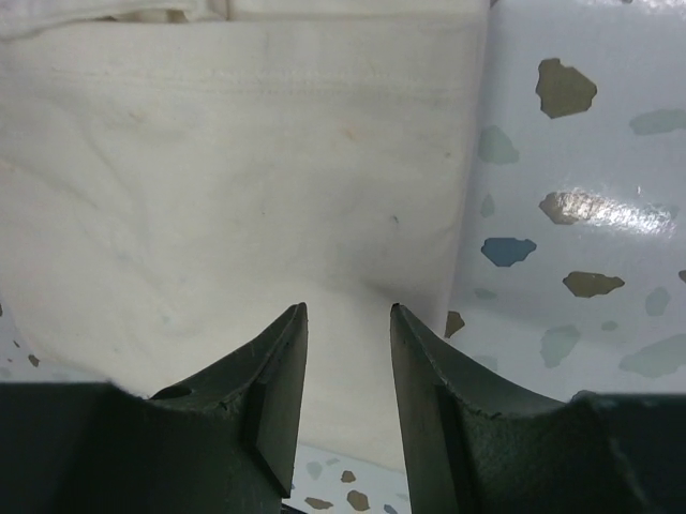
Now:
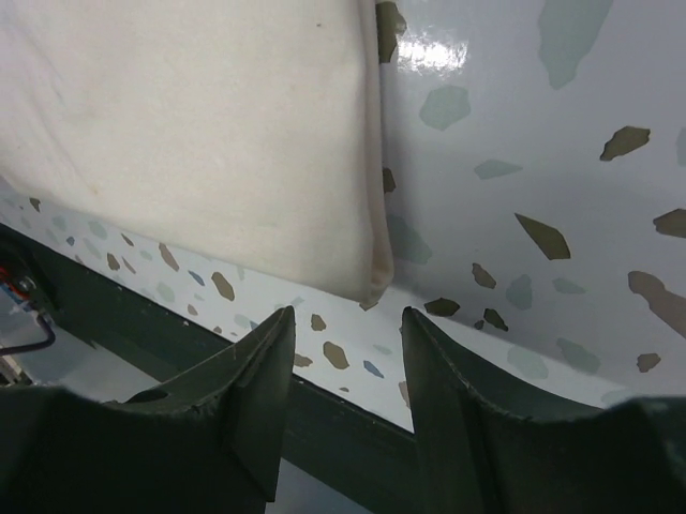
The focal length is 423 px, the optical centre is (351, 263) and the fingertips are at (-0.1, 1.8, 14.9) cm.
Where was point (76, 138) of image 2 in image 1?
[167, 346]
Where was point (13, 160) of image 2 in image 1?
[58, 341]
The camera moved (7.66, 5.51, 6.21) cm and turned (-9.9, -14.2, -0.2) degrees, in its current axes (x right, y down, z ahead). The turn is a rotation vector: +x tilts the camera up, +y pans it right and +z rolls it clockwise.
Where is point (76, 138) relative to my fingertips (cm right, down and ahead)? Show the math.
Match in image 1: (167, 346)
Lens distortion: small
With the camera's turn undone = (167, 346) rotated by (9.9, 14.2, 0.2) degrees = (284, 268)
Shift in x = 284 - 76 = 208 px
Pixels from centre = 284 - 351 = -67 px
Depth = (focal length * move right - pixels from centre * move ahead) / shift = (423 * 7.66 - (-67) * 6.21) / 208 = (3240.18 - (-416.07)) / 208 = 3656.25 / 208 = 17.6 cm
Right of the camera: about -11.6 cm
Down from the camera: about -5.3 cm
Offset = (right, down, depth) - fingertips = (-11.6, -5.3, 17.6) - (-0.1, 1.8, 14.9) = (-11.5, -7.1, 2.7) cm
Between the fingers? no
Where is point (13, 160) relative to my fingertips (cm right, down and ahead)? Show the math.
Match in image 1: (58, 341)
Lens distortion: small
With the camera's turn undone = (58, 341) rotated by (9.9, 14.2, 0.2) degrees = (196, 261)
Shift in x = 196 - 13 = 183 px
Pixels from centre = 196 - 351 = -155 px
Depth = (focal length * move right - pixels from centre * move ahead) / shift = (423 * 7.66 - (-155) * 6.21) / 183 = (3240.18 - (-962.55)) / 183 = 4202.73 / 183 = 23.0 cm
Right of the camera: about -18.7 cm
Down from the camera: about -5.7 cm
Offset = (right, down, depth) - fingertips = (-18.7, -5.7, 23.0) - (-0.1, 1.8, 14.9) = (-18.6, -7.5, 8.1) cm
Between the fingers? no
